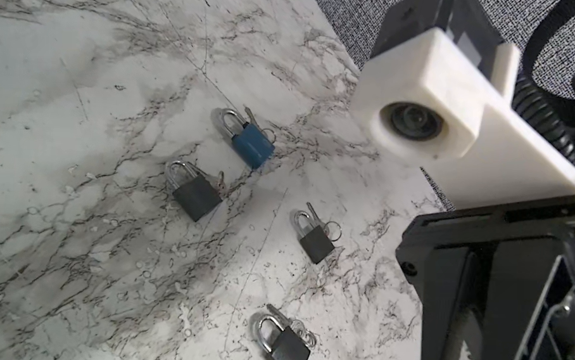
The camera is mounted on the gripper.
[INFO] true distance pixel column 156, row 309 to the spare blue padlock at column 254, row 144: 0.18 m.
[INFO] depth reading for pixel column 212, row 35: 0.50 m.
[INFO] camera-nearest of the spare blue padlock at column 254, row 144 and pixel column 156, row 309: Pixel column 156, row 309.
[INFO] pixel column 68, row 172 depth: 0.31 m.
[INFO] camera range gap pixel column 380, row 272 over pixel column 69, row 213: 0.18 m.
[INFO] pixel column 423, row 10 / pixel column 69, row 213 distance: 0.26 m.
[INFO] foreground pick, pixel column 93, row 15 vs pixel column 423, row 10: Pixel column 423, row 10.
